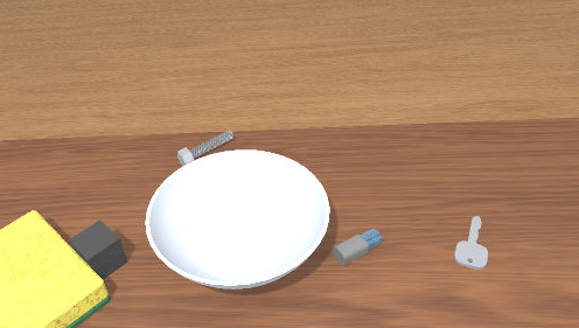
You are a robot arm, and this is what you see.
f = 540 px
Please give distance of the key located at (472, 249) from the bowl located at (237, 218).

I get 7.4 in.

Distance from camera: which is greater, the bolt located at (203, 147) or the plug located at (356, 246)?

The bolt.

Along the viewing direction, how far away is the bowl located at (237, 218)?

It's roughly 18.3 in from the lens.

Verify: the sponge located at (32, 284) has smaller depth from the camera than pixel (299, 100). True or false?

True

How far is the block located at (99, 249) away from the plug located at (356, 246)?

It's about 7.9 in.

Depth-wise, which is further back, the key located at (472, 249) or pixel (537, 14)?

The farther one is pixel (537, 14).

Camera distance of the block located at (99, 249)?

Its depth is about 16.1 in.

